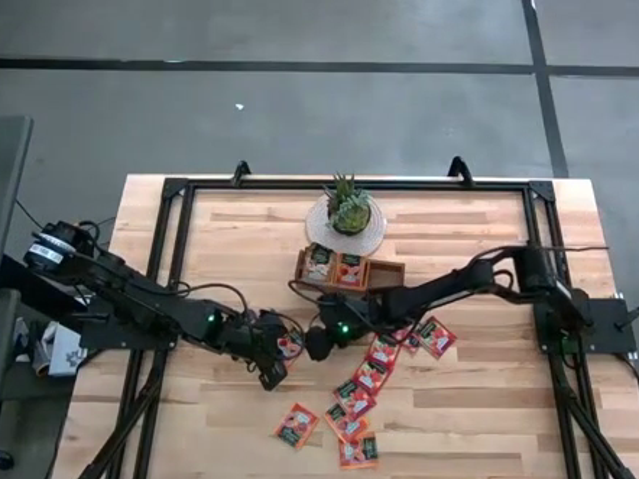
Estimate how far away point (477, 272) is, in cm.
72.8
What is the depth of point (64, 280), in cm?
66.7
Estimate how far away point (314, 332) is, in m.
0.901
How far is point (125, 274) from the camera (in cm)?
69.8
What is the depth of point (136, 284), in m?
0.712
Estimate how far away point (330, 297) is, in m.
0.855
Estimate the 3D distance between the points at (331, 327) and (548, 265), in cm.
43.2
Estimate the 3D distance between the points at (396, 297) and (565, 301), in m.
0.299
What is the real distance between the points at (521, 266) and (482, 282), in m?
0.071
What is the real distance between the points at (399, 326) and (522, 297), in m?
0.224
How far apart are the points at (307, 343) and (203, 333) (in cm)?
20.0
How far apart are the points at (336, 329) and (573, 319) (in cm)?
46.2
